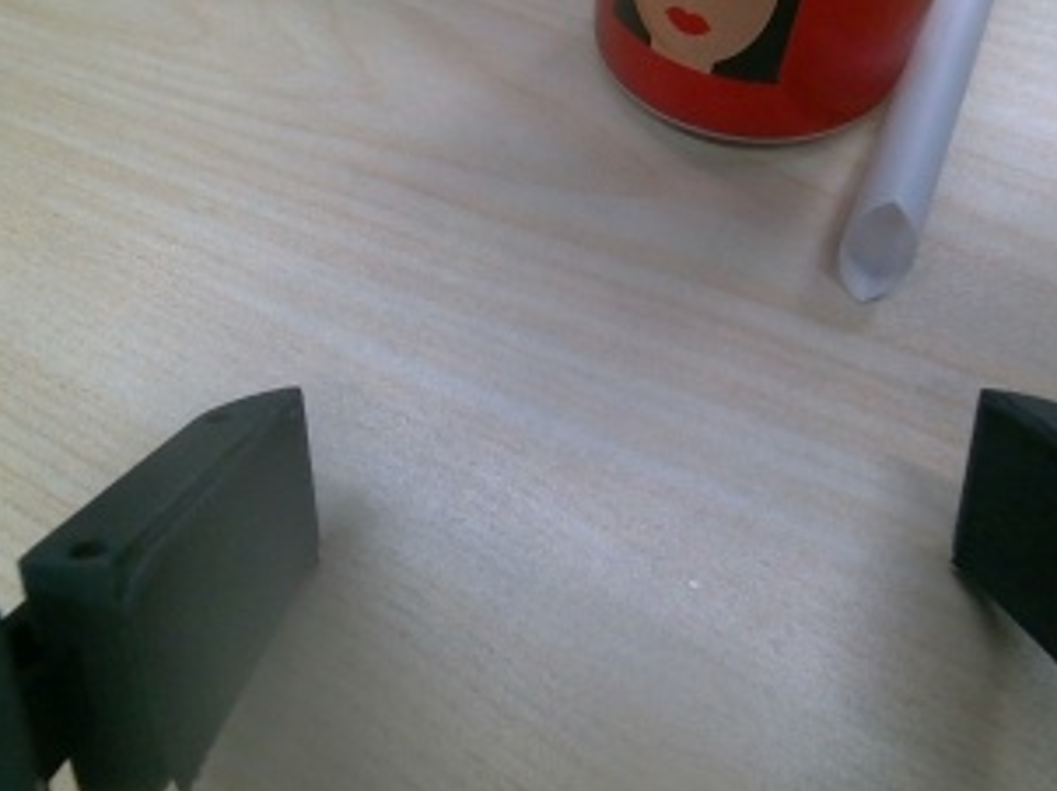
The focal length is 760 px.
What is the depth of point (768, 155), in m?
0.136
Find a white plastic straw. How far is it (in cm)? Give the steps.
Position in the image: (915, 127)
Edges: (887, 117), (950, 138)
Apparent size = sqrt((950 - 887)^2 + (138 - 117)^2) = 66 px
Physical size ≈ 1.0 cm
Depth = focal length * physical size / apparent size = 760 * 1.0 / 66 = 11.5 cm
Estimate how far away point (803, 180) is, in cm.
13.3
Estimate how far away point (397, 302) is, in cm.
12.1
